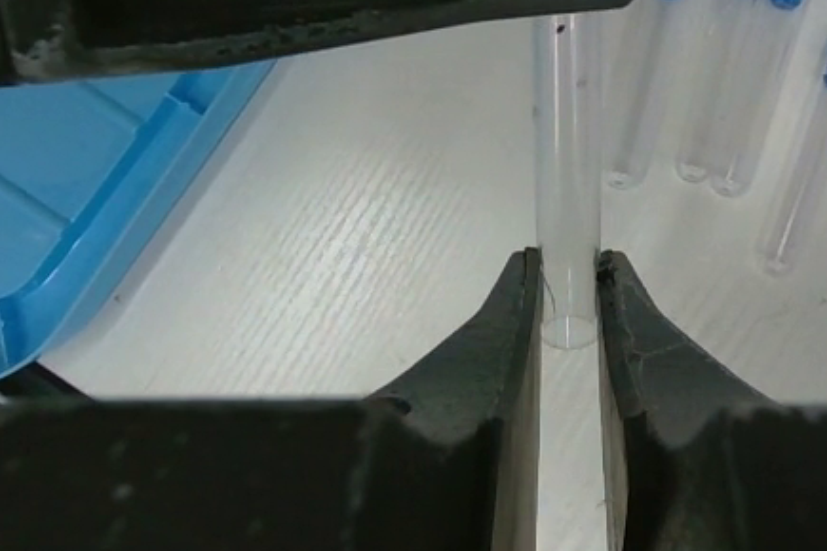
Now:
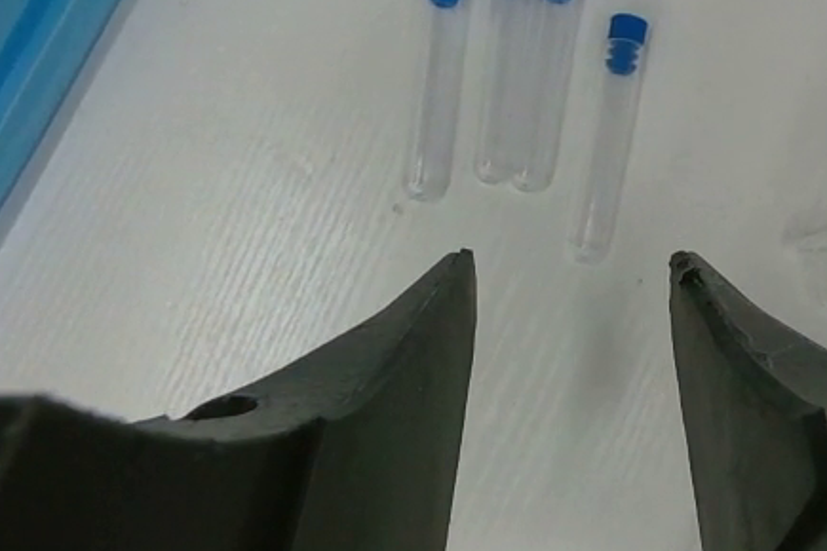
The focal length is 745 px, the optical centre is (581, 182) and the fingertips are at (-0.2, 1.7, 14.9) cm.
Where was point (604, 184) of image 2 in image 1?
[801, 199]
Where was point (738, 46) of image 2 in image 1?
out of view
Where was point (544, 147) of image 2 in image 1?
[748, 153]
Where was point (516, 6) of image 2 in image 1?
[740, 6]
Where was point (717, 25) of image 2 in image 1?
out of view
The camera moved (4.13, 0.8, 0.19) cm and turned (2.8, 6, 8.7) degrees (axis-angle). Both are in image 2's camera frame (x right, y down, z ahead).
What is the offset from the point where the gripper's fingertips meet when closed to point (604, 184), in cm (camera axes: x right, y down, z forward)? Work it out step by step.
In image 1: (801, 199)
Lens distortion: small
Without the rotation = (801, 199) rotated by (-2.8, -6, -8.7) degrees = (722, 208)
Disparity in x = 722 − 604 = 118 px
Pixels from centre = 722 − 581 = 141 px
Depth = (focal length × move right − pixels from centre × move ahead) ÷ disparity = (745 × 4.13 − 141 × 0.19) ÷ 118 = (3076.85 − 26.79) ÷ 118 = 3050.06 ÷ 118 = 25.8 cm
Right of the camera = (x − centre x) × depth ÷ focal length = (604 − 581) × 25.8 ÷ 745 = 0.8 cm
Down from the camera = (y − centre y) × depth ÷ focal length = (184 − 182) × 25.8 ÷ 745 = 0.1 cm
From the fingertips = (right, down, depth) − fingertips = (0.8, 0.1, 25.8) − (-0.2, 1.7, 14.9) = (1.0, -1.6, 10.9) cm
Would closing now pinch that exact spot? no
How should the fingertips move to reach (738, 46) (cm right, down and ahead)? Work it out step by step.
In image 1: out of view, so can't triangulate
Depth by eye ≈ 26.2 cm
Right of the camera = (x − centre x) × depth ÷ focal length = (738 − 581) × 26.2 ÷ 745 = 5.5 cm
Down from the camera = (y − centre y) × depth ÷ focal length = (46 − 182) × 26.2 ÷ 745 = -4.8 cm
From the fingertips = (right, down, depth) − fingertips = (5.5, -4.8, 26.2) − (-0.2, 1.7, 14.9) = (5.7, -6.5, 11.3) cm
Would closing now pinch that exact spot? no
